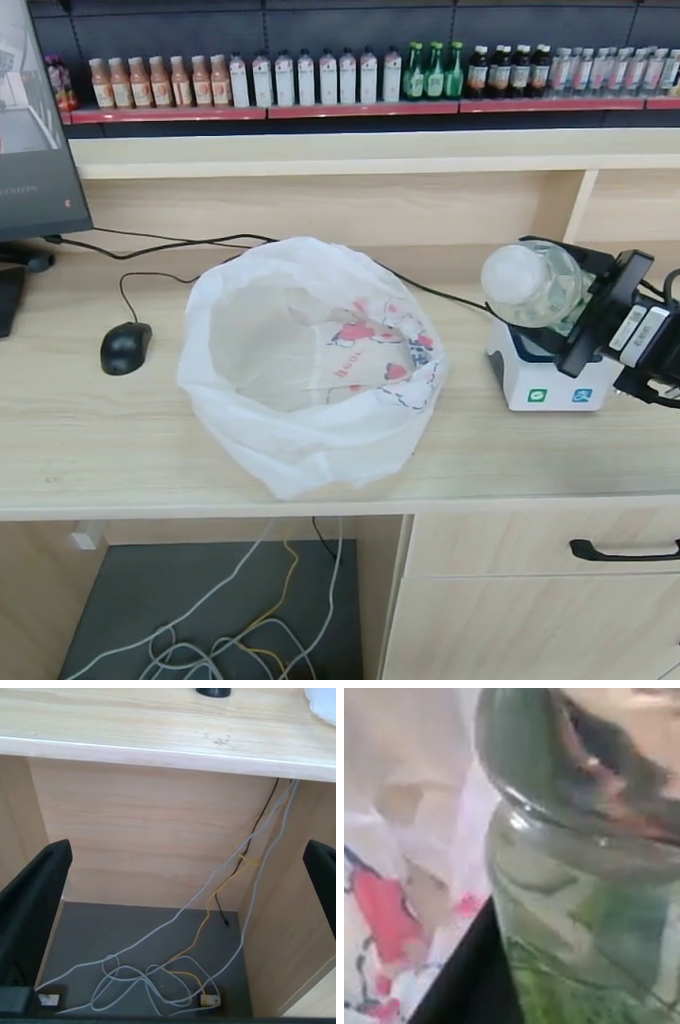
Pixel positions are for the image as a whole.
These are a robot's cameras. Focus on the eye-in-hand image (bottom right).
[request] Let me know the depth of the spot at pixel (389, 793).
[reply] About 40.9 cm.
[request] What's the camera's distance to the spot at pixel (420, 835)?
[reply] About 39.6 cm.
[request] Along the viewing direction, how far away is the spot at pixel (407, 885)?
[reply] About 37.2 cm.
